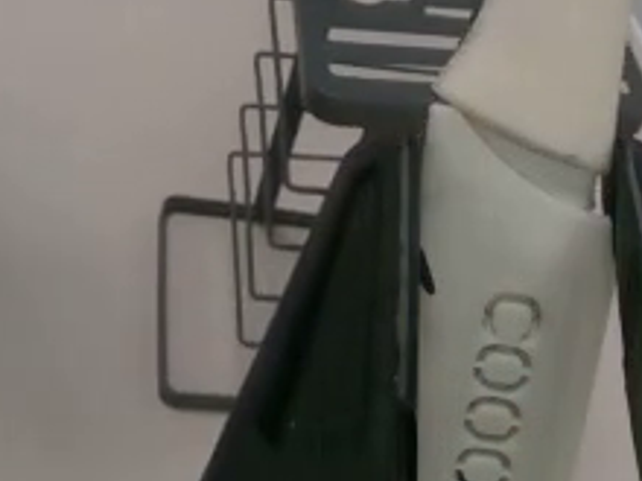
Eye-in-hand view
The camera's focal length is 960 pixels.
Input: Please report the distance between the lens and pixel (53, 243). Report lengths in centimeters. Round it. Number only.
Output: 50
Input: Tell me: pixel (135, 278) or pixel (246, 150), which is nearer the camera?
Output: pixel (135, 278)
Input: Quick one: pixel (211, 56) or pixel (170, 292), which is farther out from the camera?
Output: pixel (211, 56)
Input: How far into the scene is pixel (30, 395), counting from the camera in centimeters? Round it. Number only.
Output: 45
Input: Depth of pixel (13, 214) from the viewer in centimeters? Round it. Number only.
Output: 51
Input: How distant is pixel (211, 56) from pixel (53, 243) in centimeters? Round it. Number only.
Output: 19
Input: Between pixel (13, 214) and pixel (170, 292), what's the distance in centimeters? Round it. Number only.
Output: 9
Input: Compute the norm of the vector from pixel (30, 395) to pixel (246, 150). Report lengths in centimeters. Round it. Number only.
Output: 20
